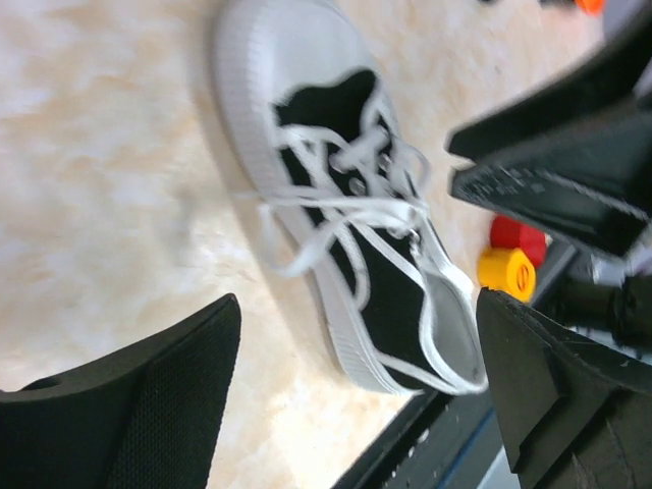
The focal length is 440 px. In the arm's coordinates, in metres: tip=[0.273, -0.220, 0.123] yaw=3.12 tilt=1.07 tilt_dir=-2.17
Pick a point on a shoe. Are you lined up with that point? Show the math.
Shoe: at (329, 160)
Where the gripper would land if lowered vertically: (214, 275)
Offset right in the picture ~ 0.035 m
Offset up in the picture ~ 0.057 m
Picture right, in the arm's axes = (cos(yaw), sin(yaw)) = (cos(3.12), sin(3.12)) = (-1.000, 0.022)
Picture up, in the arm's axes = (-sin(yaw), cos(yaw)) = (-0.022, -1.000)
Move = offset right * picture right + offset up * picture up = 0.035 * (-1.000, 0.022) + 0.057 * (-0.022, -1.000) = (-0.036, -0.056) m
Target = tip + move = (0.273, -0.220) + (-0.036, -0.056) = (0.237, -0.276) m
Length of the move = sqrt((-0.036)**2 + (-0.056)**2) = 0.067 m
Lined up (within 0.02 m)? 0.067 >= 0.02, so no
